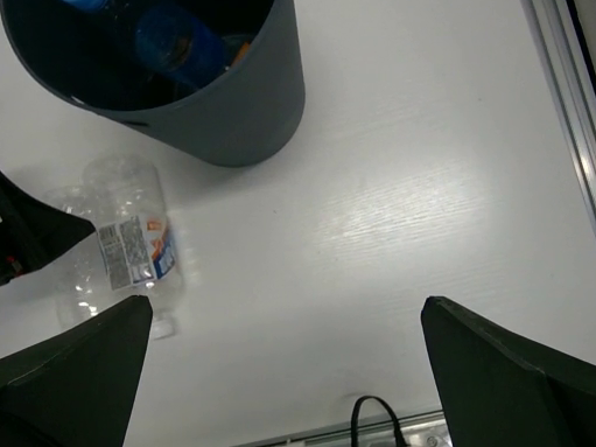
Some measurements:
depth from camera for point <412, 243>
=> 48.5 centimeters
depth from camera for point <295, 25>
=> 33.3 centimeters
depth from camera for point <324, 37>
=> 51.5 centimeters
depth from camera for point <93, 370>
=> 10.4 centimeters
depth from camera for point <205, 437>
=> 49.4 centimeters
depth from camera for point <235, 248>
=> 50.7 centimeters
